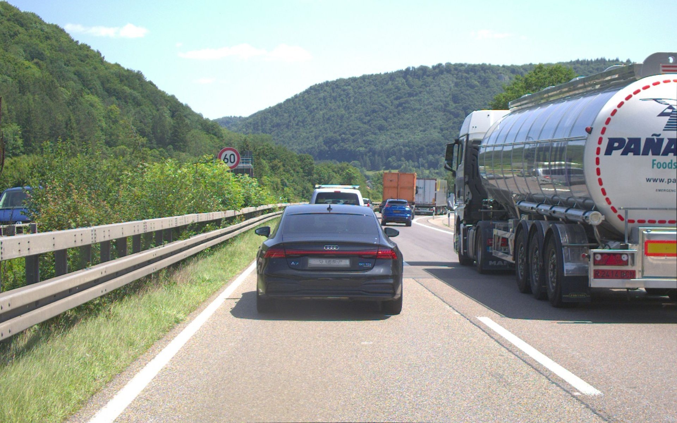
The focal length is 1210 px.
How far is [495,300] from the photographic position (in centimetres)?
1773

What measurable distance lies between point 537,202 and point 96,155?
8.06m

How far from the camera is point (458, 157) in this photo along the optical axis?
2883 cm

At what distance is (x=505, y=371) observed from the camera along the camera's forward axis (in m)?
10.6

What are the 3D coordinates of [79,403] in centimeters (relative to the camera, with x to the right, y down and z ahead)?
(-182, 138, 860)

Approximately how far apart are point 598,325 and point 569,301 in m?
2.08

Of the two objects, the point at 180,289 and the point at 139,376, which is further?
the point at 180,289

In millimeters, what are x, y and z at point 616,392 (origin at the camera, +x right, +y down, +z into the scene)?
(2187, 1437, 9413)

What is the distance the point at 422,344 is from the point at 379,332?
3.88ft

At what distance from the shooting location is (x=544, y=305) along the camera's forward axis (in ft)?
55.9

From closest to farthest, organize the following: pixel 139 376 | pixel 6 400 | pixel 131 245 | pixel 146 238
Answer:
pixel 6 400, pixel 139 376, pixel 131 245, pixel 146 238

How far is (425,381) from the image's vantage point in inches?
386

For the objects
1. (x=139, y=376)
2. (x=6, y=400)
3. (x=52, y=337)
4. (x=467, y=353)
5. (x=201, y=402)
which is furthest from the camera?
(x=467, y=353)

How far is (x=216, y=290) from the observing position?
18466 millimetres

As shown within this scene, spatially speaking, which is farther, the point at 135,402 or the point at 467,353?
the point at 467,353

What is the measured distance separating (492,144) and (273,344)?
1402 centimetres

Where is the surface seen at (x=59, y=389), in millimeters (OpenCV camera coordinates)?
(-1958, 1282, 8557)

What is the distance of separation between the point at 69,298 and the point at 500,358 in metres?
4.05

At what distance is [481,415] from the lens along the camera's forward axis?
8508 mm

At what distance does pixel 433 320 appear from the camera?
14878mm

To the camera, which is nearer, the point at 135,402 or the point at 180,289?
the point at 135,402

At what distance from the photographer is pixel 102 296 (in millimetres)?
12206

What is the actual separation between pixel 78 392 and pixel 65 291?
1886 mm
